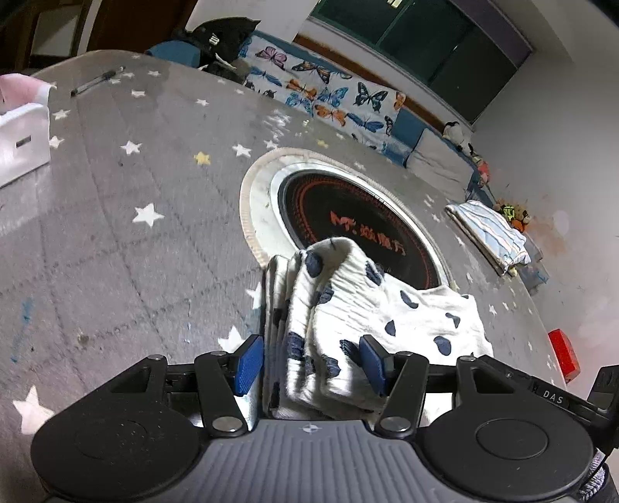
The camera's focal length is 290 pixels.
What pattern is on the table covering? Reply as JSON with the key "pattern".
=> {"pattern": "stars"}
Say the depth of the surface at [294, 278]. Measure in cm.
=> 18.9 centimetres
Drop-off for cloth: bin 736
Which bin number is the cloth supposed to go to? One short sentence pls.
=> The cloth goes to bin 736.
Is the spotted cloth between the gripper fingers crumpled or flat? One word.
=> Crumpled
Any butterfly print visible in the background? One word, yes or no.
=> Yes
